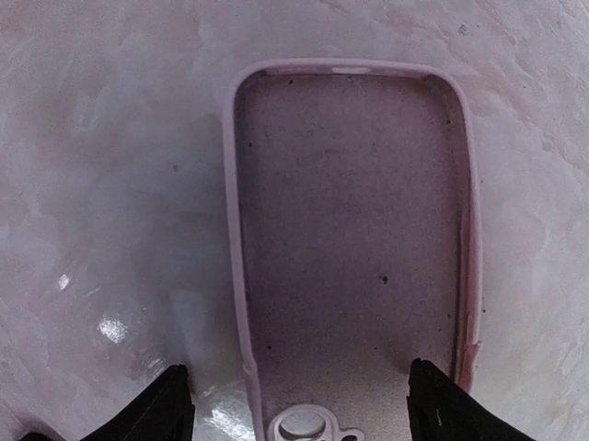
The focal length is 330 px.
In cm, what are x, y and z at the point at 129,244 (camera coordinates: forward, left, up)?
(9.3, 5.2, -0.7)

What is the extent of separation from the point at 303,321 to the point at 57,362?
0.096 meters

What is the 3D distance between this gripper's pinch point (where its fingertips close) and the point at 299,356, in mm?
9

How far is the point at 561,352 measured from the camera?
11.2 centimetres

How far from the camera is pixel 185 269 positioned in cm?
9.5

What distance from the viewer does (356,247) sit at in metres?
0.098

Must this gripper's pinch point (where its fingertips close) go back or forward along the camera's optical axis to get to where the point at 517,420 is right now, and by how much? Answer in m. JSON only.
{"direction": "forward", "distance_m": 0.017}

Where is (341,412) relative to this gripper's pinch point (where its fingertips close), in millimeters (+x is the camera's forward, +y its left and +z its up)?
(7, -15, -18)

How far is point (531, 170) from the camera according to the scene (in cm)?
10.5

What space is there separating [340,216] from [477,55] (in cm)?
8.5

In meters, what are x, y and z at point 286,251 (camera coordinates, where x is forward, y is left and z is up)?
(0.097, 0.003, -0.009)

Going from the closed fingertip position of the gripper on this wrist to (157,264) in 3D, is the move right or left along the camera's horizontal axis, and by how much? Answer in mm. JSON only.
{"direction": "left", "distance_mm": 44}

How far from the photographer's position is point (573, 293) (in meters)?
0.111

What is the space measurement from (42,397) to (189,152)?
0.389 ft

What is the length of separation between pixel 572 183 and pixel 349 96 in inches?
4.35

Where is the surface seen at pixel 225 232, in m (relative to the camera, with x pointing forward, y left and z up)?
(0.096, 0.021, -0.004)

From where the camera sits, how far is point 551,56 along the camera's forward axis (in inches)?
4.13

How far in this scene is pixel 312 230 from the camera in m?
0.097

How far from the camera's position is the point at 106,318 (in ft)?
0.307

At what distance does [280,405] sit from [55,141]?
0.394 ft

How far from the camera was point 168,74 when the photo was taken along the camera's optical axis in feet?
0.302

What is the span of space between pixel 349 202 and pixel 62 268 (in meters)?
0.099
